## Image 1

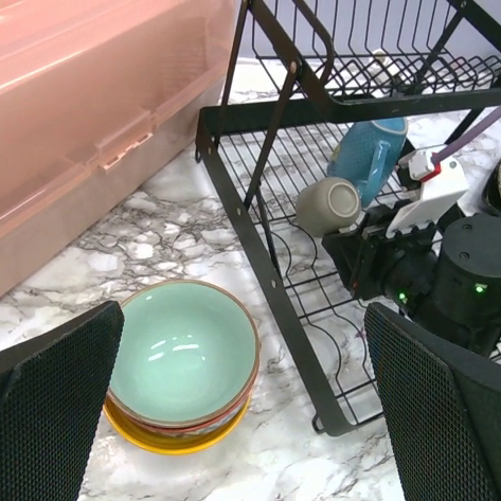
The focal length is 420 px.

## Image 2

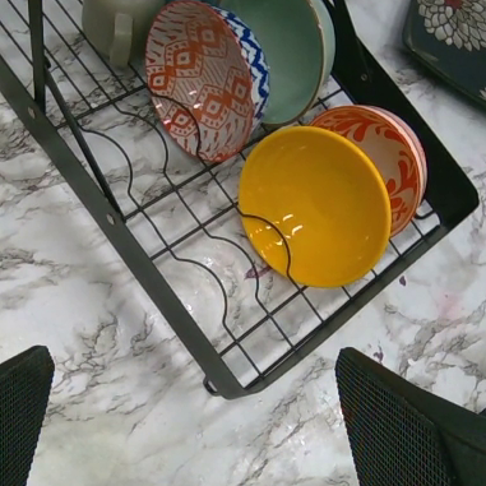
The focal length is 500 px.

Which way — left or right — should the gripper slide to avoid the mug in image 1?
Left.
